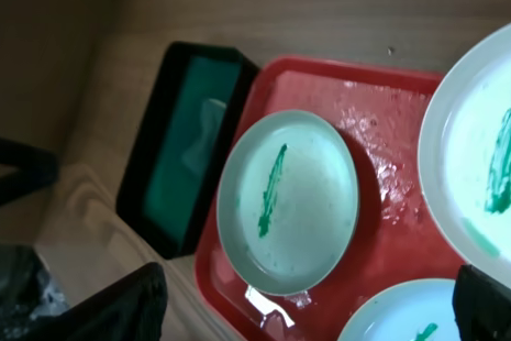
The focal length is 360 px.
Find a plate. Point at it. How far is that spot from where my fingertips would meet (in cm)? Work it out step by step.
Where the fingertips would meet: at (309, 280), depth ≈ 9.5 cm
Plate: at (287, 206), depth ≈ 37.1 cm
Ahead = object depth − fingertip depth = 37.1 − 9.5 = 27.6 cm
Right of the fingertips ≈ -2.3 cm
Down from the fingertips ≈ 2.4 cm
Distance = √(ahead² + right² + down²) = √(27.6² + (-2.3)² + 2.4²) = 27.8 cm
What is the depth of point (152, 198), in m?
0.524
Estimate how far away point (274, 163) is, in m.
0.393
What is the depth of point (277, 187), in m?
0.384
